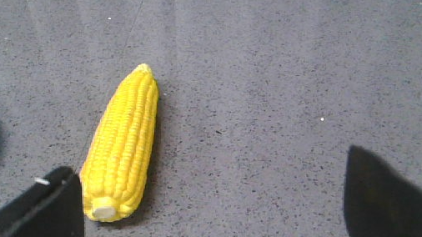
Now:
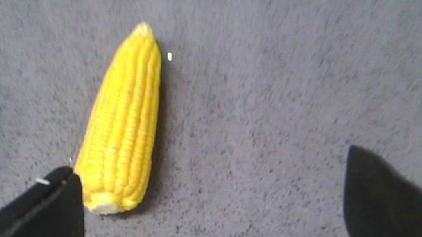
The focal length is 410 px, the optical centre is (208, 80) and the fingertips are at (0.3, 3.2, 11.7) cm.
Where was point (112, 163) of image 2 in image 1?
[113, 169]
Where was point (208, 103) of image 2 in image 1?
[199, 133]
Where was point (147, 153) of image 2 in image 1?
[143, 166]
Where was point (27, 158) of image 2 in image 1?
[32, 177]
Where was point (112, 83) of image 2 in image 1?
[114, 108]
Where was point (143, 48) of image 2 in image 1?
[143, 81]
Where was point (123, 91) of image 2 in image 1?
[124, 113]
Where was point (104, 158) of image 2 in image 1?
[106, 165]
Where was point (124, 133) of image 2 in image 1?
[124, 147]
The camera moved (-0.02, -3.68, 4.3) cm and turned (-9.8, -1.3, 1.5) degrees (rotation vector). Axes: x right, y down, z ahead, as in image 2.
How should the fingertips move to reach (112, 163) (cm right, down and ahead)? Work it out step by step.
In image 1: (113, 169)
Lens distortion: small
Corrected for the turn = (113, 169) rotated by (9.8, 1.3, -1.5) degrees = (126, 100)
Parallax in y = 100 − 163 = -63 px
Pixels from centre = 100 − 80 = 20 px
Depth = (focal length × move down − pixels from centre × move ahead) ÷ parallax = (410 × (-3.68) − 20 × 4.3) ÷ (-63) = (-1508.8 − 86) ÷ (-63) = -1594.8 ÷ (-63) = 25.3 cm
Right of the camera = (x − centre x) × depth ÷ focal length = (112 − 208) × 25.3 ÷ 410 = -5.9 cm
Down from the camera = (y − centre y) × depth ÷ focal length = (163 − 80) × 25.3 ÷ 410 = 5.1 cm
From the fingertips = (right, down, depth) − fingertips = (-5.9, 5.1, 25.3) − (0.3, 3.2, 11.7) = (-6.2, 1.9, 13.6) cm
Would the fingertips close on that exact spot? no
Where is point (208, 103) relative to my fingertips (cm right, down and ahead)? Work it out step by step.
In image 1: (199, 133)
Lens distortion: small
Corrected for the turn = (199, 133) rotated by (9.8, 1.3, -1.5) degrees = (209, 63)
Parallax in y = 63 − 103 = -40 px
Pixels from centre = 63 − 80 = -17 px
Depth = (focal length × move down − pixels from centre × move ahead) ÷ parallax = (410 × (-3.68) − (-17) × 4.3) ÷ (-40) = (-1508.8 − (-73.1)) ÷ (-40) = -1435.7 ÷ (-40) = 35.9 cm
Right of the camera = (x − centre x) × depth ÷ focal length = (208 − 208) × 35.9 ÷ 410 = 0.0 cm
Down from the camera = (y − centre y) × depth ÷ focal length = (103 − 80) × 35.9 ÷ 410 = 2.0 cm
From the fingertips = (right, down, depth) − fingertips = (0.0, 2.0, 35.9) − (0.3, 3.2, 11.7) = (-0.3, -1.2, 24.2) cm
Would the fingertips close on that exact spot? no
